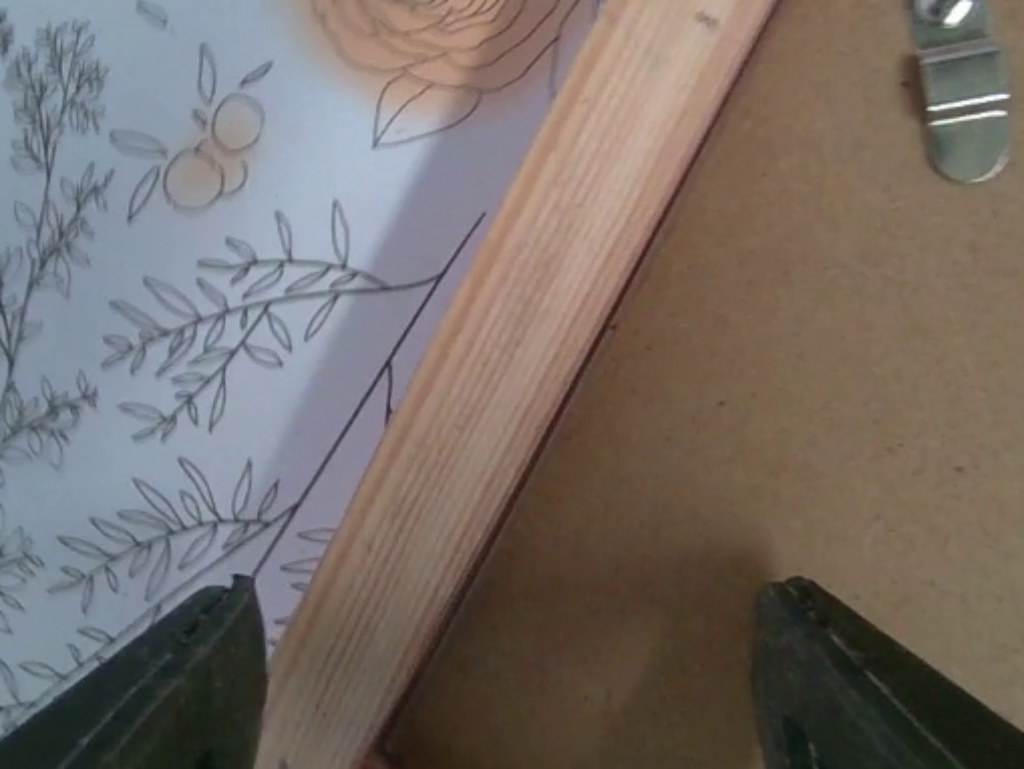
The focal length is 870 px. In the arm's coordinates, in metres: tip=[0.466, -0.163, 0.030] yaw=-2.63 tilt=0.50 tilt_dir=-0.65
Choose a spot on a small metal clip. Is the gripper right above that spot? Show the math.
Small metal clip: pixel (964, 67)
Spot straight below the gripper: (528, 597)
Offset right in the image ≈ 0.050 m
Offset up in the image ≈ 0.060 m
Image right, in the arm's axes = (cos(yaw), sin(yaw)) = (cos(-2.63), sin(-2.63)) = (-0.872, -0.490)
Image up, in the arm's axes = (-sin(yaw), cos(yaw)) = (0.490, -0.872)
Move = offset right · image right + offset up · image up = 0.050 · (-0.872, -0.490) + 0.060 · (0.490, -0.872) = (-0.014, -0.077) m
Goal = tip + move = (0.466, -0.163) + (-0.014, -0.077) = (0.452, -0.240) m
Distance to move = √((-0.014)² + (-0.077)²) = 0.078 m
Lined up (within 0.02 m)? 0.078 ≥ 0.02, so no
